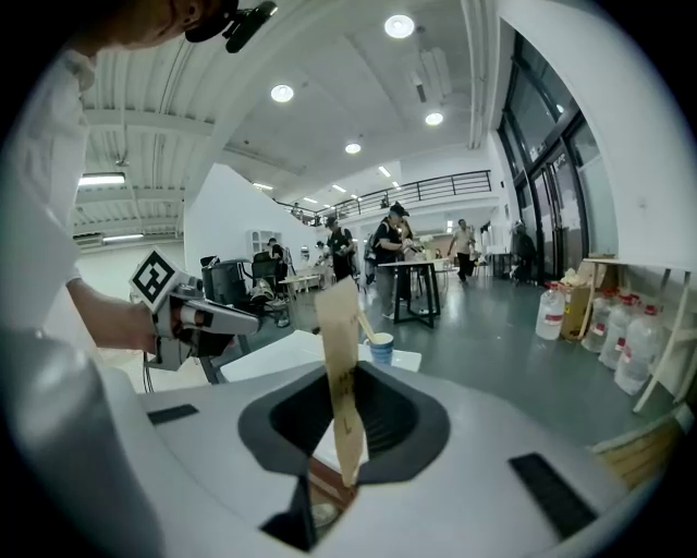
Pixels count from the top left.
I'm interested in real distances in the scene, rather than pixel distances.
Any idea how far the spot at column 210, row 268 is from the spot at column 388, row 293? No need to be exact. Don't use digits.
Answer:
Nine feet
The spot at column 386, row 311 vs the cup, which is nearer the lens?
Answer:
The cup
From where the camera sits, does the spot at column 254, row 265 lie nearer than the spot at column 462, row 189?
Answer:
Yes
